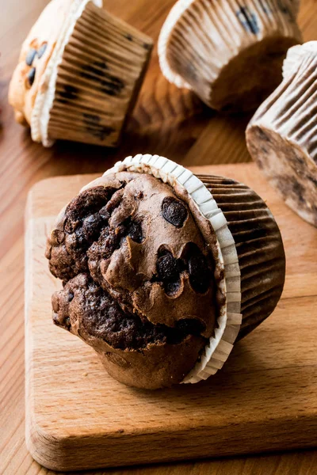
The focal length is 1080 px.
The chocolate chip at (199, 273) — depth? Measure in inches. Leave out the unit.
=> 13.0
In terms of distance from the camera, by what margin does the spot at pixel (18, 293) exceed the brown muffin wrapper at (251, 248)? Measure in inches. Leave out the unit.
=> 2.7
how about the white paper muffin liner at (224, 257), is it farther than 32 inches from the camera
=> No
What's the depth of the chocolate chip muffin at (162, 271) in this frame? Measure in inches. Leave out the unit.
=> 13.0
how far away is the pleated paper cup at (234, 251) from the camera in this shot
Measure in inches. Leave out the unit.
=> 13.0
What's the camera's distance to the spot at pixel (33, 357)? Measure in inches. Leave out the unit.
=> 14.5
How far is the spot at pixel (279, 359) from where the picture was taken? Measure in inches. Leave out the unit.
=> 14.4
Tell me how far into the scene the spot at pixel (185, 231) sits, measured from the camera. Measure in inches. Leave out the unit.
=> 13.0
